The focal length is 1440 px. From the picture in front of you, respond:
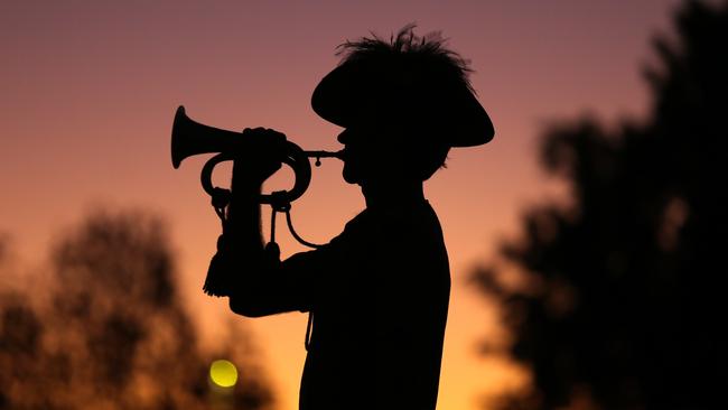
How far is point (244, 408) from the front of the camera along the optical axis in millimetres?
34750

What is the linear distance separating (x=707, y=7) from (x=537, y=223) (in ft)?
16.6

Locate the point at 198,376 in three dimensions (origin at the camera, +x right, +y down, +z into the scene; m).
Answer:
(-4.01, 4.17, 35.00)

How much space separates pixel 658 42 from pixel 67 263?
14447mm

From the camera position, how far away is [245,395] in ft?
114

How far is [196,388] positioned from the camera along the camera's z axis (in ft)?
115

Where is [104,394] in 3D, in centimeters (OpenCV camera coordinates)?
(-615, 450, 3422)

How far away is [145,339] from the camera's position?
3538cm

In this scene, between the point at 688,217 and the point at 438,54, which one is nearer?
the point at 438,54

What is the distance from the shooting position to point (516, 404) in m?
26.5

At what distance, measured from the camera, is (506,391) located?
26.6 m

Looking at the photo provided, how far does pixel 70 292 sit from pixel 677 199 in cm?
1445

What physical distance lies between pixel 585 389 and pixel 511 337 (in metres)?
1.68

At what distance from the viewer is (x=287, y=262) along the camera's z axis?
587 centimetres

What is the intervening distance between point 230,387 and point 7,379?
790 cm

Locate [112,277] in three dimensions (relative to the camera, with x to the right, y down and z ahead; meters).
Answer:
(-6.01, 1.73, 34.47)

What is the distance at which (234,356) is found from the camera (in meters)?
34.2

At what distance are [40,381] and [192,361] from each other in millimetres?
3855

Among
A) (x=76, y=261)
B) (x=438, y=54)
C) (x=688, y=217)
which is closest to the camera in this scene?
(x=438, y=54)

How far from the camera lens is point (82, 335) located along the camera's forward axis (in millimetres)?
33844

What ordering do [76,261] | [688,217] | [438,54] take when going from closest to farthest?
[438,54] → [688,217] → [76,261]

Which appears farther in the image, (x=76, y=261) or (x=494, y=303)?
(x=76, y=261)
